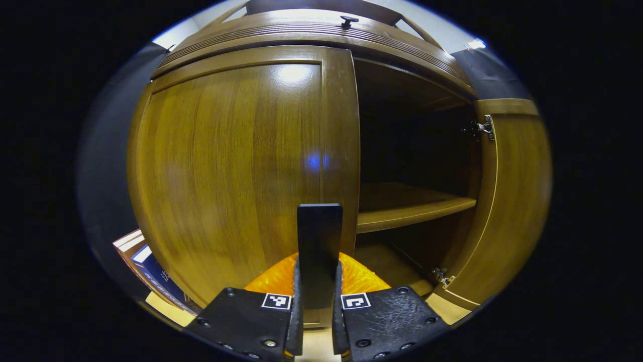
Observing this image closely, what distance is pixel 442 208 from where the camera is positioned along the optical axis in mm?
184

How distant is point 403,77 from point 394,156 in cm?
33.1

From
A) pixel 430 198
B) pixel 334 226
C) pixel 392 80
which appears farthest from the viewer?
pixel 430 198

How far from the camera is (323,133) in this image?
13.5 centimetres

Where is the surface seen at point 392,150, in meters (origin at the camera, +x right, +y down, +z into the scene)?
(0.226, -0.115, 0.462)

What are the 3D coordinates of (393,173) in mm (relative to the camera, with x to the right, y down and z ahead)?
(231, -34, 474)

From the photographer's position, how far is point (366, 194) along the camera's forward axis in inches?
12.36

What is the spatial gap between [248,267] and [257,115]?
0.610 feet

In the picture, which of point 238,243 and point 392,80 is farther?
point 392,80

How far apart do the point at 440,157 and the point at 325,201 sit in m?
0.338

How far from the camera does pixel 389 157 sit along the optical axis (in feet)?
1.528

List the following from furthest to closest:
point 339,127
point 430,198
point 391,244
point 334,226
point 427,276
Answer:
point 391,244 > point 427,276 > point 430,198 > point 339,127 > point 334,226

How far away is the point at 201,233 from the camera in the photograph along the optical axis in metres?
0.135

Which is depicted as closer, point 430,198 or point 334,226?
point 334,226

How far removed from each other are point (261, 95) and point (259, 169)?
7.8 cm

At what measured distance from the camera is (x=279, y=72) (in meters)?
0.116

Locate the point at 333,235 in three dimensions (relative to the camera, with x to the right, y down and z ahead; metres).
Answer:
(0.009, 0.041, 0.104)

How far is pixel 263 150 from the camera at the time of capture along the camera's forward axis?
0.131 metres

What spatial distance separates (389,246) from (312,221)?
574 millimetres

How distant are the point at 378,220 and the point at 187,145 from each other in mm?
222

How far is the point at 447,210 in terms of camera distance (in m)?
0.181

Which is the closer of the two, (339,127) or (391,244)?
(339,127)

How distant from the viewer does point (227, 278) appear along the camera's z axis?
0.151m
